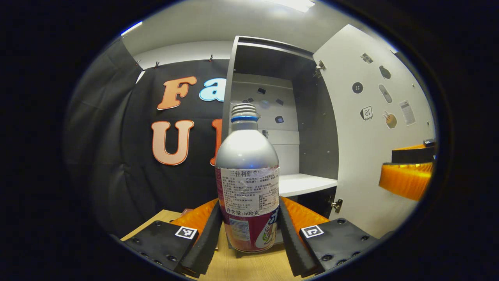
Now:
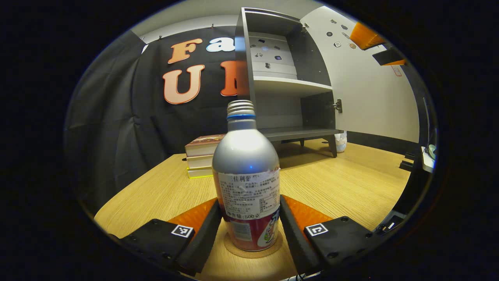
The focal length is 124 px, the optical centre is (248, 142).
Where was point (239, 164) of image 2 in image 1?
moved
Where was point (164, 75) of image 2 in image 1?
[153, 125]
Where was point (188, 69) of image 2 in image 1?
[176, 124]
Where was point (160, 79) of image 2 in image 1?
[149, 127]
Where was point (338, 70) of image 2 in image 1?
[355, 160]
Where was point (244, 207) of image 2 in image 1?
moved
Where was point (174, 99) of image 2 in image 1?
[162, 158]
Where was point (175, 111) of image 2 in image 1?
[164, 170]
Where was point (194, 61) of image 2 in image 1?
[184, 113]
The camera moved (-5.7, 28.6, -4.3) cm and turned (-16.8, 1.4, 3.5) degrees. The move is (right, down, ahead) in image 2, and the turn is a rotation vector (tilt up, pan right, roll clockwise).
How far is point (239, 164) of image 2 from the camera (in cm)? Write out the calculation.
In image 1: it moved, so can't triangulate
Estimated depth ≈ 9.0 cm
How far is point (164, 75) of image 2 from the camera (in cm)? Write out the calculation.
In image 1: (153, 125)
Lens distortion: too large to triangulate
Estimated depth ≈ 63.3 cm
